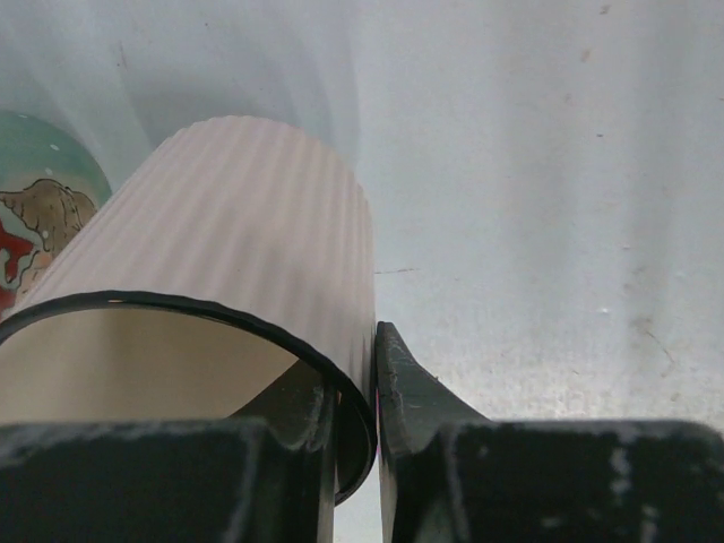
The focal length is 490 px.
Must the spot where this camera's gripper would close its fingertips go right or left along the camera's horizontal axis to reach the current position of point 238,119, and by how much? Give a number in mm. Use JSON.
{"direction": "left", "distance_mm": 36}

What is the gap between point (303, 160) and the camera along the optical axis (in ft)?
0.431

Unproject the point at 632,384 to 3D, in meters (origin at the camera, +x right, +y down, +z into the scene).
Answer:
(0.137, 0.057, 0.241)

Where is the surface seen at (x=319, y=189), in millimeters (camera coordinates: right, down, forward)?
(-11, -21, 126)

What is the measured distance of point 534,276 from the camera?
216 millimetres

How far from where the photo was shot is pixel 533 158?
19.1cm

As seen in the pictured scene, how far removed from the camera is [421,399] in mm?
85

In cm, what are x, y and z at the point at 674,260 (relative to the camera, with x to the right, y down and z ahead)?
(13.7, -0.5, 20.8)

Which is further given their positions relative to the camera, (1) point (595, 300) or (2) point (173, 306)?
(1) point (595, 300)

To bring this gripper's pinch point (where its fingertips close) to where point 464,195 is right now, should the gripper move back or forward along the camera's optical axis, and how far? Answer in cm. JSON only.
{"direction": "forward", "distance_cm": 5.0}

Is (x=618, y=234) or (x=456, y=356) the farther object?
(x=456, y=356)

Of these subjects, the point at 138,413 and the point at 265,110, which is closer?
the point at 138,413

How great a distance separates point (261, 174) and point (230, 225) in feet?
0.075

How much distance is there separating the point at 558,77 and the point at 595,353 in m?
0.132

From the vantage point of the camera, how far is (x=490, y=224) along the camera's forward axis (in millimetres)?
205

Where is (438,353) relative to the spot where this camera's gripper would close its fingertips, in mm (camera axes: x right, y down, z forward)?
(37, 22, 89)

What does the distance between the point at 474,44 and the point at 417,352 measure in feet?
0.454

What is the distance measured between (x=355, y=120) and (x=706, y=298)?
176mm

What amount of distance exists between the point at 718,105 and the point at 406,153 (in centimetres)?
11.8

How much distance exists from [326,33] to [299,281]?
0.380 feet

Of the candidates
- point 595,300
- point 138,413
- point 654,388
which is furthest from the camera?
point 654,388

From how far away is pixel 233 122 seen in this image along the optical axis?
0.136m

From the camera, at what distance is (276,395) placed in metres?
0.087

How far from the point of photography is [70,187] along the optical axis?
0.595ft

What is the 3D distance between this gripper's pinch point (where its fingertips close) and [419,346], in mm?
94

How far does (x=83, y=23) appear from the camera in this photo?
0.177 meters

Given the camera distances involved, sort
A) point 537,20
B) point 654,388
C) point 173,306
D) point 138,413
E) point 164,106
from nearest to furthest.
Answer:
point 173,306 → point 138,413 → point 537,20 → point 164,106 → point 654,388
